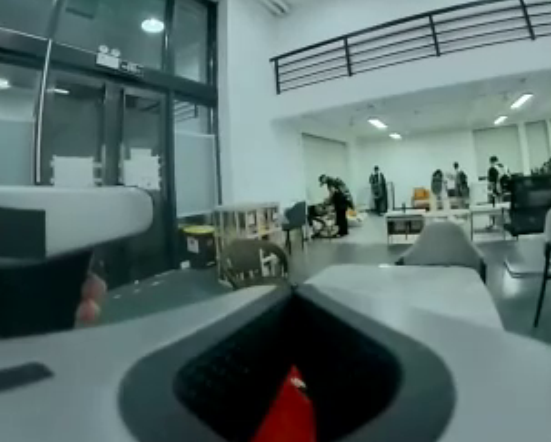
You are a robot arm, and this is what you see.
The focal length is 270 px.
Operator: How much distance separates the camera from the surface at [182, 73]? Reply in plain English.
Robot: Estimated at 378 cm.
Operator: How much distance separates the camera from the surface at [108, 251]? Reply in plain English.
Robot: Estimated at 307 cm.
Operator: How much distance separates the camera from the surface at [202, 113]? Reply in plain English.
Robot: Estimated at 413 cm.
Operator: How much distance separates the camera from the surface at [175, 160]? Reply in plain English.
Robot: Estimated at 378 cm.
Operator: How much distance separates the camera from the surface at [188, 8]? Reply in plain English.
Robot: Estimated at 362 cm.
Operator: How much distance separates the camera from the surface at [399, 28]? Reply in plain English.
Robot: Estimated at 359 cm.
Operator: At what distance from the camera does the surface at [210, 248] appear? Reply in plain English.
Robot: Estimated at 394 cm.
